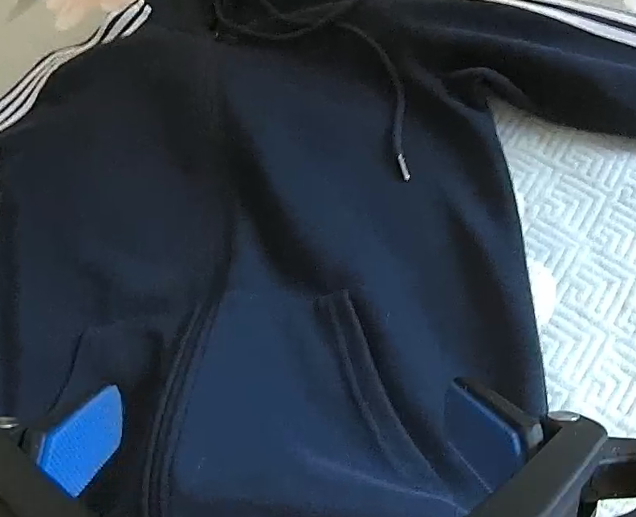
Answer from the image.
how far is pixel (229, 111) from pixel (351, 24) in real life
126 mm
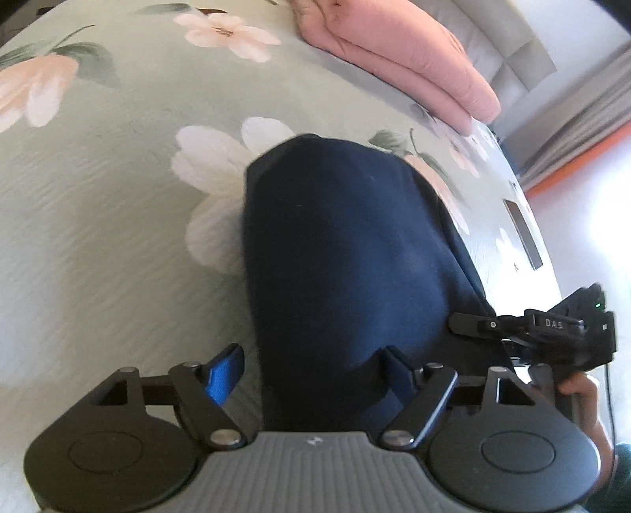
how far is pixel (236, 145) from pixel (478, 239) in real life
475 mm
